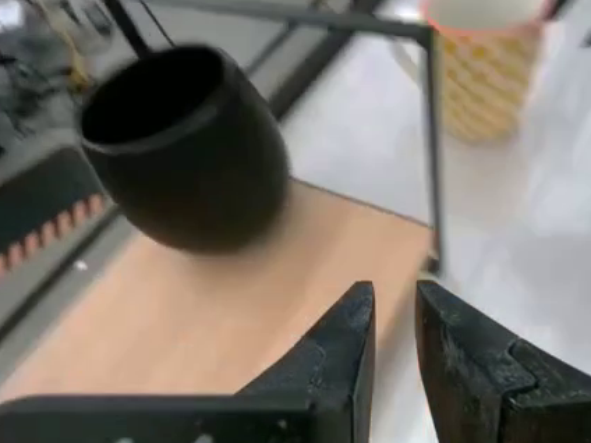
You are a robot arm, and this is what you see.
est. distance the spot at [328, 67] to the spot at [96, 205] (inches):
63
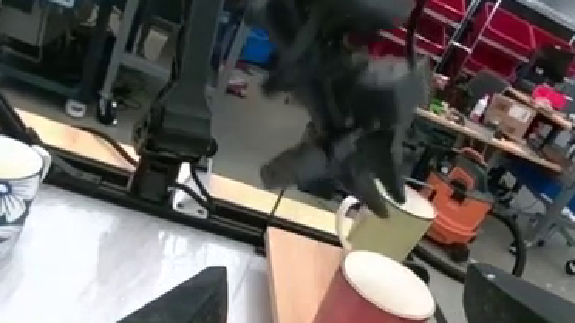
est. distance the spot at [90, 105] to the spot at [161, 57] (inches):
23
